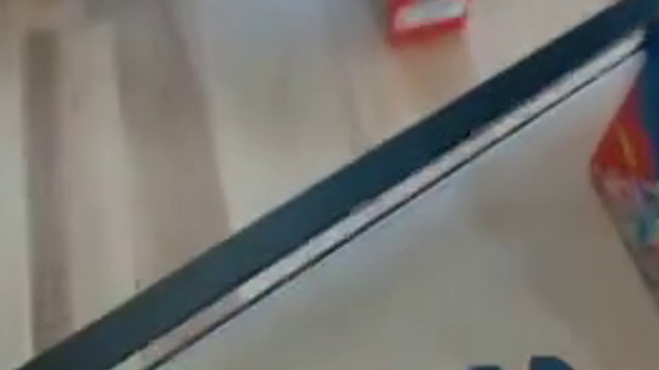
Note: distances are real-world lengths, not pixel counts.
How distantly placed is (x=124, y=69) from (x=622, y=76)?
0.267 meters

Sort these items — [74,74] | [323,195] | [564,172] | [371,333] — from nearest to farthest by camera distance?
[323,195] < [371,333] < [564,172] < [74,74]

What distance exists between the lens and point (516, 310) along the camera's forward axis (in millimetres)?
210

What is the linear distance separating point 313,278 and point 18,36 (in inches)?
11.27

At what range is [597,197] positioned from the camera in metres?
0.224

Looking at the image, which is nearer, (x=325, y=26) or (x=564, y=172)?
(x=564, y=172)

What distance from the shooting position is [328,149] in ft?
1.332

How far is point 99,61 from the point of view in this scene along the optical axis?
43.3cm

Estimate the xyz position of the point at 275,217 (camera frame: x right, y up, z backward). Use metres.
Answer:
(-0.011, -0.008, -0.186)

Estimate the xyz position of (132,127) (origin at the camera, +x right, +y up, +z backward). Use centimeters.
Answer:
(-9.3, 2.7, -41.5)

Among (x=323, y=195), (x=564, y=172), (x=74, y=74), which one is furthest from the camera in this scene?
(x=74, y=74)

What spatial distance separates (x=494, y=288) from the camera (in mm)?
213

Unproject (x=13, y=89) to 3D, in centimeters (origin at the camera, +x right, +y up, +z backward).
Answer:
(-15.1, 4.5, -42.6)

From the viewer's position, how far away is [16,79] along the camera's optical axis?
428 mm

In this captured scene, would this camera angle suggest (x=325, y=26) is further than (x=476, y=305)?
Yes

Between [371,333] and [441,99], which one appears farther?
[441,99]

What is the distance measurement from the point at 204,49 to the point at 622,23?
0.871 ft

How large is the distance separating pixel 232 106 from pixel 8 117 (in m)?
0.105

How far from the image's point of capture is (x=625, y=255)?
0.707 ft

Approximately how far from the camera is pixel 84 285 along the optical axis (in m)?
0.376

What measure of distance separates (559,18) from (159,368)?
31.9 cm

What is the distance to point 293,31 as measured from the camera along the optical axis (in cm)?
44.0

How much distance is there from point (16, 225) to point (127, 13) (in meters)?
0.126
